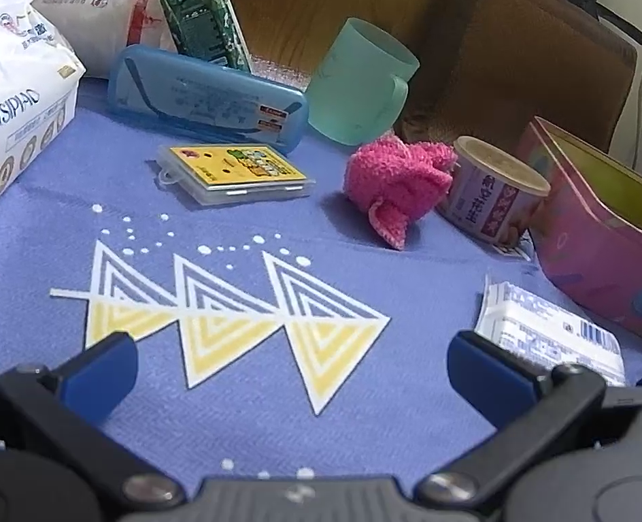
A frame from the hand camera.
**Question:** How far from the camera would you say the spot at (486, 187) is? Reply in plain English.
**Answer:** The spot at (486, 187) sits 35.8 cm from the camera.

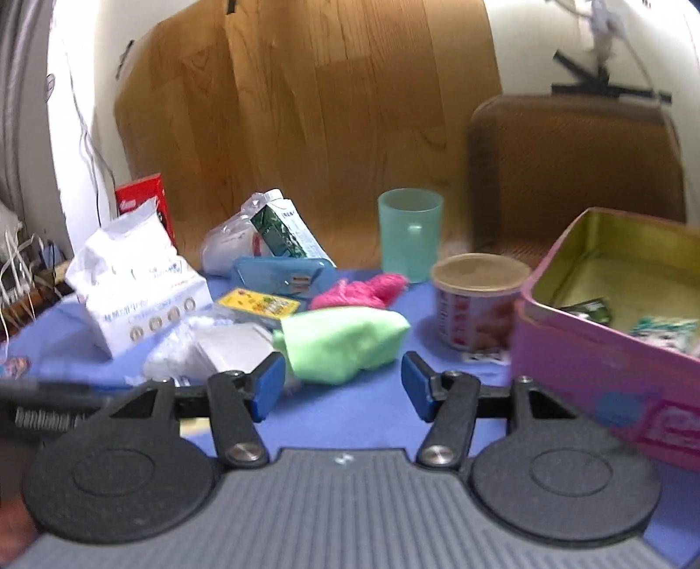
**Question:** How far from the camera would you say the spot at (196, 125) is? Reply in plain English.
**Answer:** The spot at (196, 125) sits 52.6 cm from the camera.

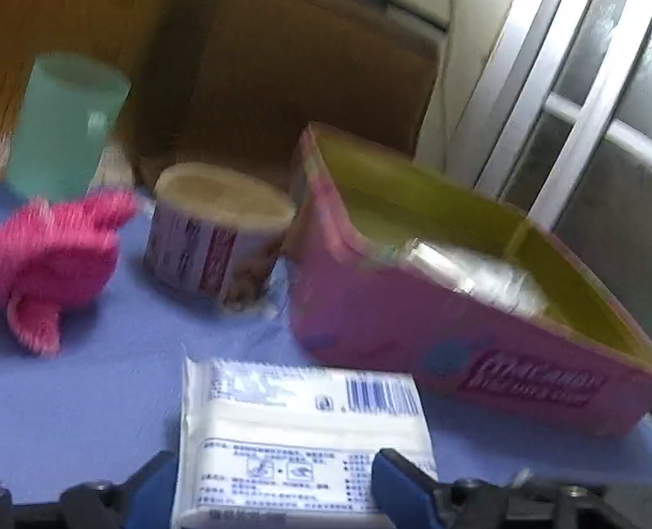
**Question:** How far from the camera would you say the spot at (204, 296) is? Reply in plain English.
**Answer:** The spot at (204, 296) sits 26.9 cm from the camera.

